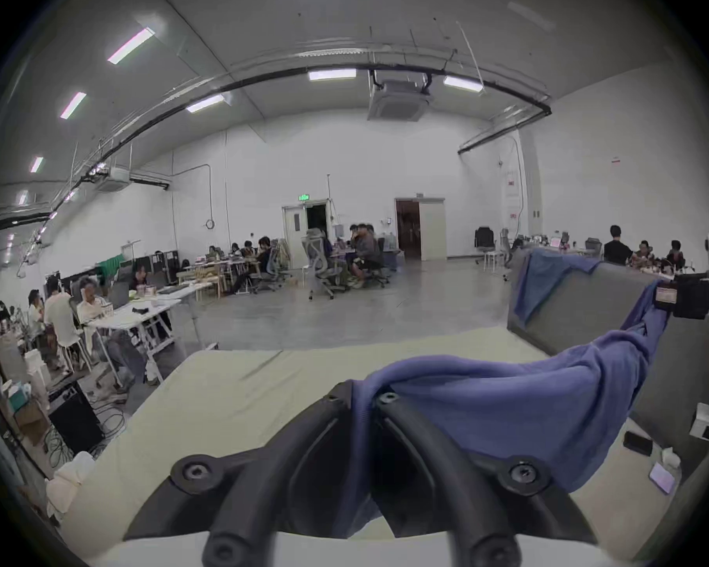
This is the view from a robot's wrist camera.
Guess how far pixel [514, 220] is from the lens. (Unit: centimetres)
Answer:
Roughly 621.6 cm from the viewpoint.
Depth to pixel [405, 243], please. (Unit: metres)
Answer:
7.060 m from the camera.
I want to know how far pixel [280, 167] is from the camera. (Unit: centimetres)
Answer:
627.6 cm, roughly.
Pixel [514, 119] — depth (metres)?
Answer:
4.519 m or so.
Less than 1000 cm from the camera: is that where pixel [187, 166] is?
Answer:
Yes
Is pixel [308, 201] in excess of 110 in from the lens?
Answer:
Yes
